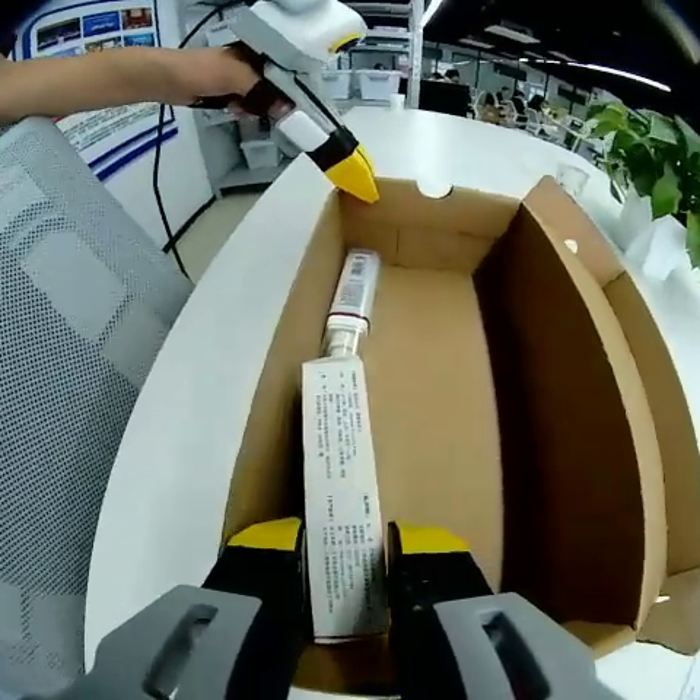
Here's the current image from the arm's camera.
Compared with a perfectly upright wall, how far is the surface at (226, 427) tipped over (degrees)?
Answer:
90
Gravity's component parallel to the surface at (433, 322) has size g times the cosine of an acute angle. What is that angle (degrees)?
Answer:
89
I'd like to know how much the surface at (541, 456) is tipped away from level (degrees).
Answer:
84
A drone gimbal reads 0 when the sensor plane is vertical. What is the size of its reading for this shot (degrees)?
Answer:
53
